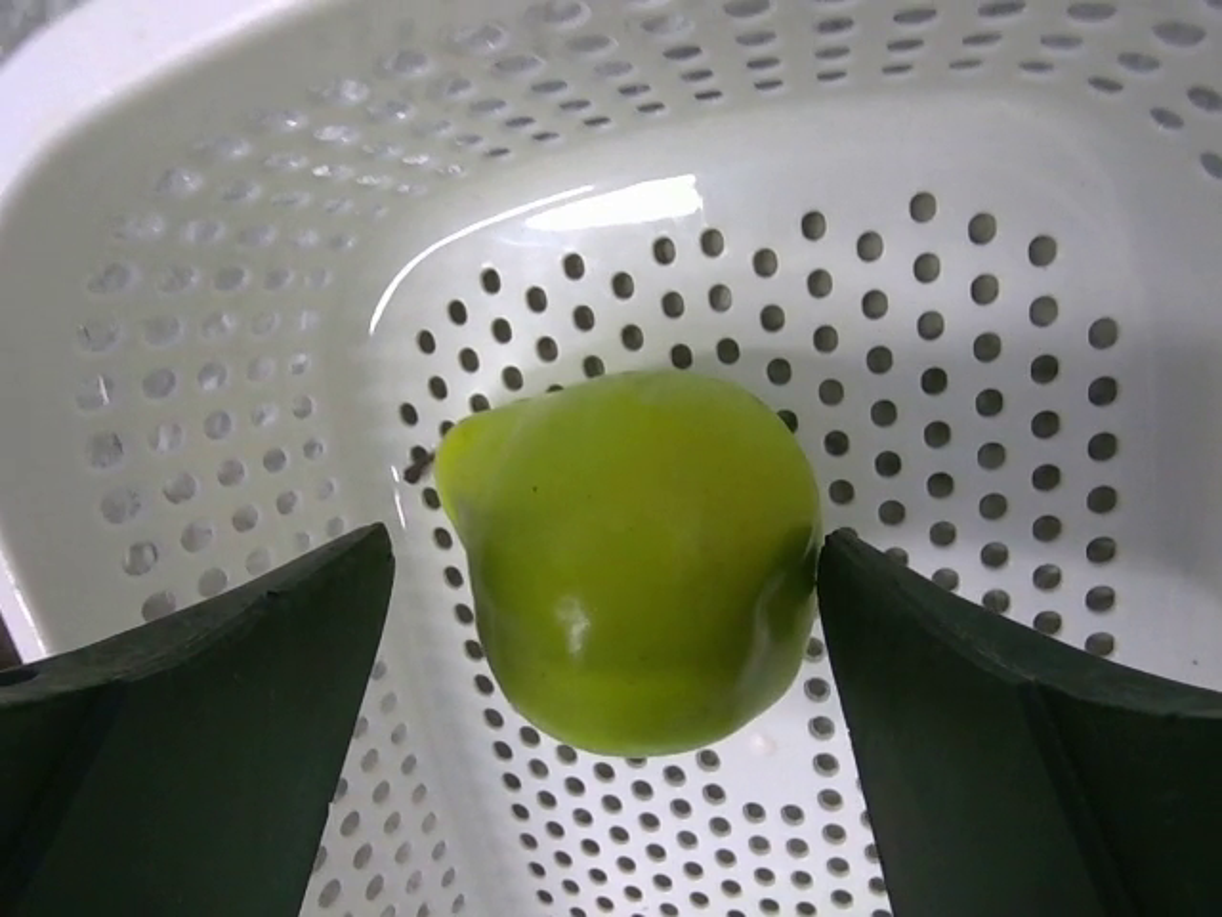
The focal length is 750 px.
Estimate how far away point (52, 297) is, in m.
0.122
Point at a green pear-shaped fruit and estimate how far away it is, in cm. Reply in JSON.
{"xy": [634, 511], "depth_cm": 12.2}
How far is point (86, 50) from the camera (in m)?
0.095
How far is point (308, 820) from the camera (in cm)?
11.3
